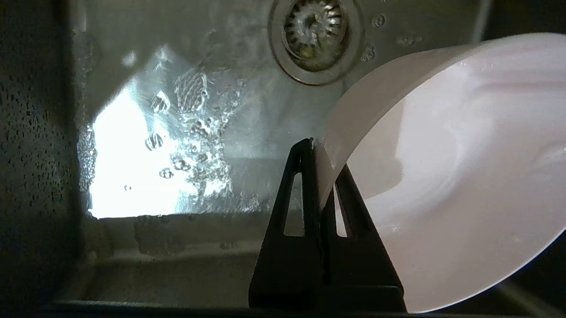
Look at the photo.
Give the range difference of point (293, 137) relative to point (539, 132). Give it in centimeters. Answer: 20.8
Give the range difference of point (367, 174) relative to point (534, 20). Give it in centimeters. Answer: -16.1
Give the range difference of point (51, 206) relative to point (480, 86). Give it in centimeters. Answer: 9.4
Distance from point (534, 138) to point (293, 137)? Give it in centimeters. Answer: 23.3
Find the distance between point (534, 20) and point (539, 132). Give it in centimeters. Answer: 28.5
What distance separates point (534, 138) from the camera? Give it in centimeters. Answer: 13.9
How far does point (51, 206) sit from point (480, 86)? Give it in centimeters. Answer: 30.3
